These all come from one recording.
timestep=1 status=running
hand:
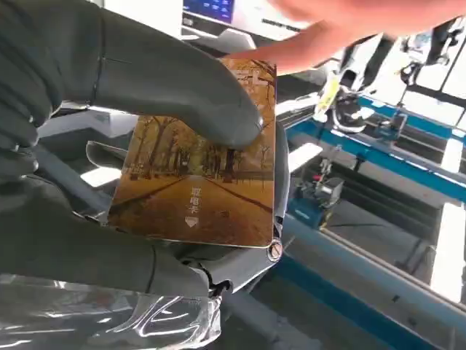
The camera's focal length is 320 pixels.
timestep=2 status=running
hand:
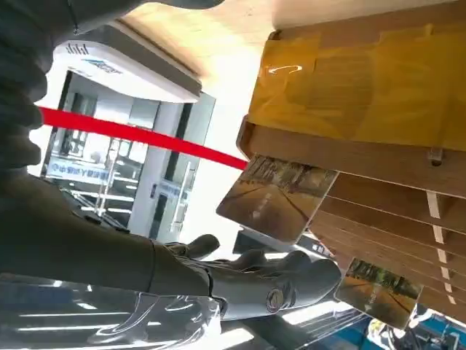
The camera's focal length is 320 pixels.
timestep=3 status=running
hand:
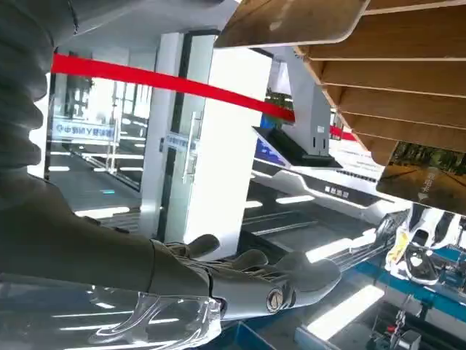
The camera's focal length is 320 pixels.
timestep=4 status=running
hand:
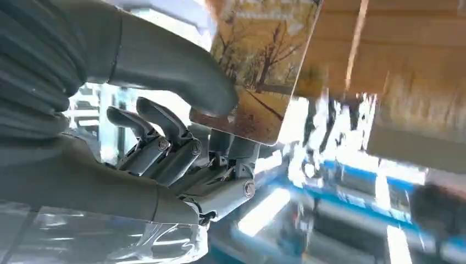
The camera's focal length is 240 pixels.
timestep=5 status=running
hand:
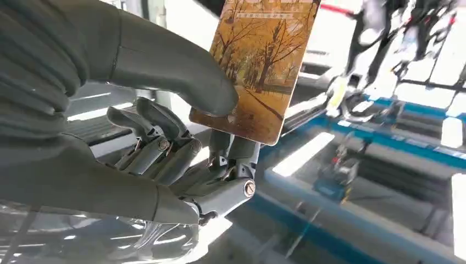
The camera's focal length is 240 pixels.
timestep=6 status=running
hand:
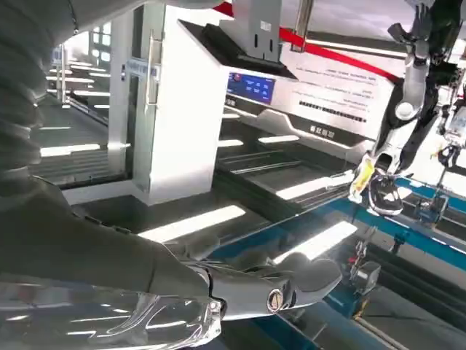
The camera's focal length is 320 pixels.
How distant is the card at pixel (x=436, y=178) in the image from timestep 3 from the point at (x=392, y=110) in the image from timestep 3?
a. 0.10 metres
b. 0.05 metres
b
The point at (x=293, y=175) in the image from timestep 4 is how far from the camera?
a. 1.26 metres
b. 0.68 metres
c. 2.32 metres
c
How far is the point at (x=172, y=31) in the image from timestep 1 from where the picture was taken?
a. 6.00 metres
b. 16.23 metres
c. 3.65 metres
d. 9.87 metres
c
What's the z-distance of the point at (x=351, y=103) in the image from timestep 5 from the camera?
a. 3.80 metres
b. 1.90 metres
b
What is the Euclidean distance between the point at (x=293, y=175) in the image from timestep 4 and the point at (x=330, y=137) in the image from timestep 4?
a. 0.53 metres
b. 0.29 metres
a
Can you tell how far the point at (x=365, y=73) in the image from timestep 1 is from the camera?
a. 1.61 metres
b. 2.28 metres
a
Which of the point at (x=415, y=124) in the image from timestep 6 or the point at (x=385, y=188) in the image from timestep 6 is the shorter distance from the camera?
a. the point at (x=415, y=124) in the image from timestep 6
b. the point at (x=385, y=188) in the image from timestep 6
a
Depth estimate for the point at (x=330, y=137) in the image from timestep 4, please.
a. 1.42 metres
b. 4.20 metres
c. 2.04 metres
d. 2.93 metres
c
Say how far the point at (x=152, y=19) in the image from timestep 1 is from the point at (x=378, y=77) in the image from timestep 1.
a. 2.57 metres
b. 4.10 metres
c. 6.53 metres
a
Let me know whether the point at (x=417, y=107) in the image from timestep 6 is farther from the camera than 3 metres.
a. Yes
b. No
b
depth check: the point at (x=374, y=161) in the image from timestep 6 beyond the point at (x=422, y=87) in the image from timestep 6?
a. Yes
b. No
a
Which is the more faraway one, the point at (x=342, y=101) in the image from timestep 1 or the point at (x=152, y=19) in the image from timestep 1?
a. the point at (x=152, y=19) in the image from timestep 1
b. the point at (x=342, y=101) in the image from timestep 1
a
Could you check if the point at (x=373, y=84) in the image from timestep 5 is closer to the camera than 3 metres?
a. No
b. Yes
b
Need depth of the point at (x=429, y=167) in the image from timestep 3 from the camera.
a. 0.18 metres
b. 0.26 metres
a
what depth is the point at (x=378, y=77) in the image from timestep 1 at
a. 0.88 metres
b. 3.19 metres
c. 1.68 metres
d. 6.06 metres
c
